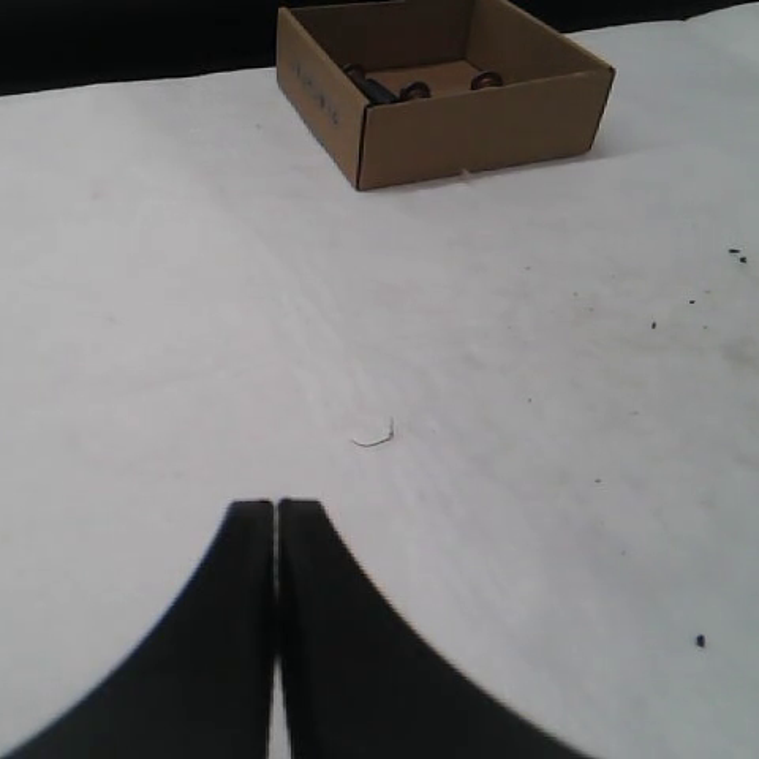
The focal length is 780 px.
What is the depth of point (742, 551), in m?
0.258
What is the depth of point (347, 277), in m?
0.372
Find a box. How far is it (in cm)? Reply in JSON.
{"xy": [440, 43], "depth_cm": 55.0}
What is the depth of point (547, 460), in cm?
28.7
